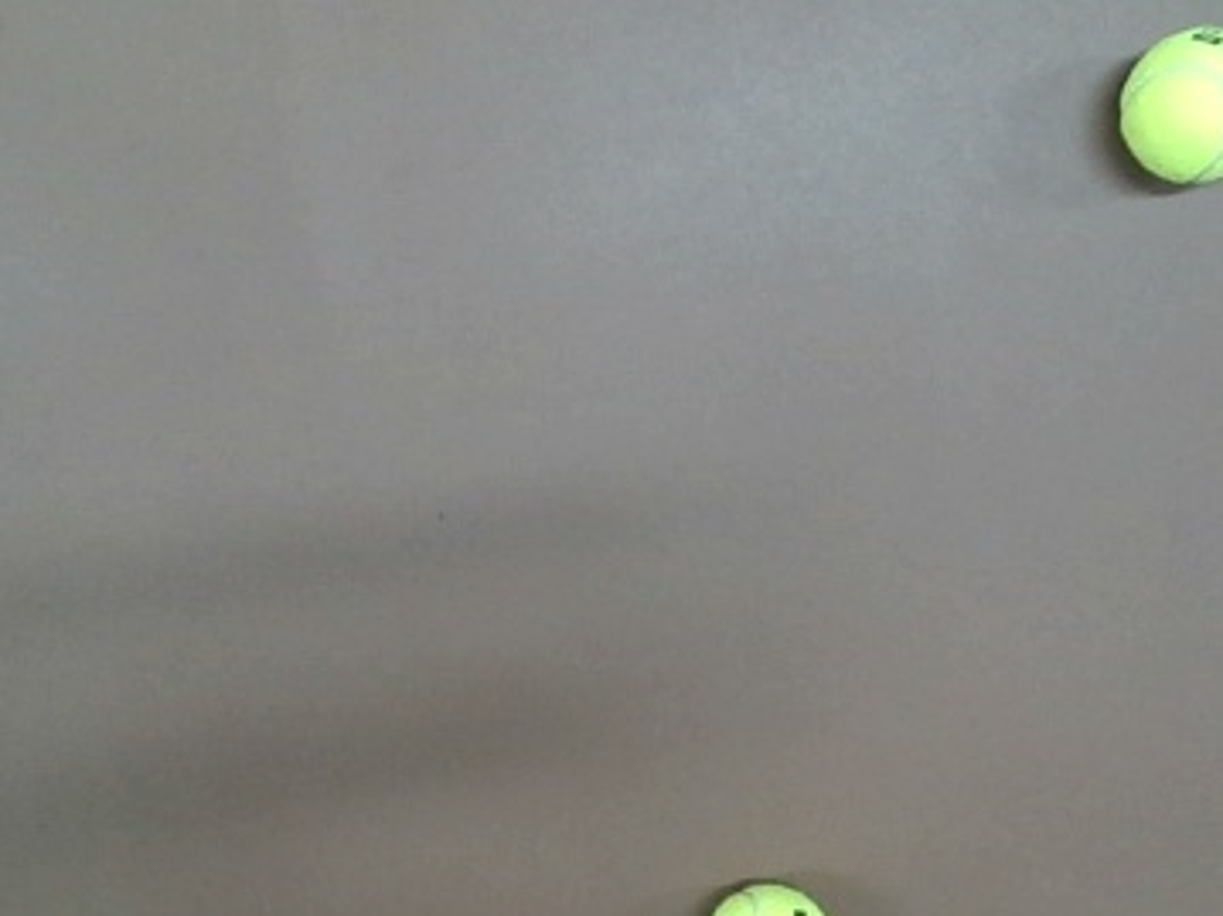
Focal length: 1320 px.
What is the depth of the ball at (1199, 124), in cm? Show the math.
Physical size ≈ 6.4 cm
Edges: (1199, 28), (1199, 182)
Apparent size = 182 - 28 = 154 px
Depth = focal length · physical size / apparent size = 1320 · 6.4 / 154 = 54.9 cm
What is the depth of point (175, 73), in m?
0.61
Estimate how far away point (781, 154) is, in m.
0.62
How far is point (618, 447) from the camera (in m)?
0.65
